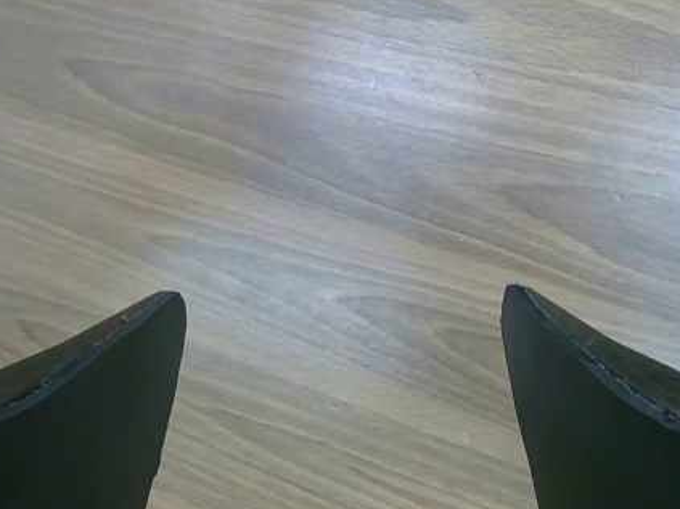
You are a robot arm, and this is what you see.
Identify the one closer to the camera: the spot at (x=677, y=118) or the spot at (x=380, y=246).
The spot at (x=677, y=118).
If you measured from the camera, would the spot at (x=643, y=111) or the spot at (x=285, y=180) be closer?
The spot at (x=643, y=111).
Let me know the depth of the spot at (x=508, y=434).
27.0 cm.
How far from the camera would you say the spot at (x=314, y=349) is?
29.0 cm.
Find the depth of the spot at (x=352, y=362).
28.6 cm.
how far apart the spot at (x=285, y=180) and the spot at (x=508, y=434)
14.6 cm.
